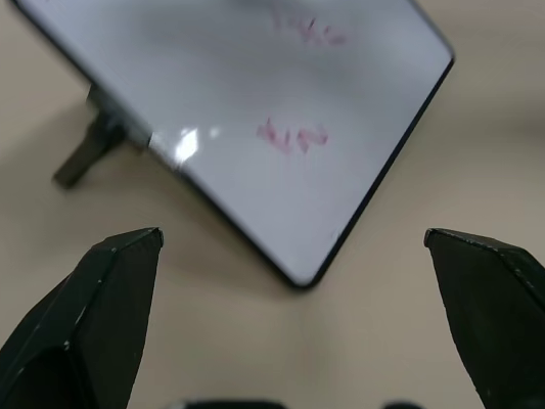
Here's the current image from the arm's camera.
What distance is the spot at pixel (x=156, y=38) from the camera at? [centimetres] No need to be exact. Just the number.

20

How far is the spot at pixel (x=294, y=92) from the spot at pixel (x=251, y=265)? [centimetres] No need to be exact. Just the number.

10

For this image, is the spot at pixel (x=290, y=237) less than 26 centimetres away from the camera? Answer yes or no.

yes

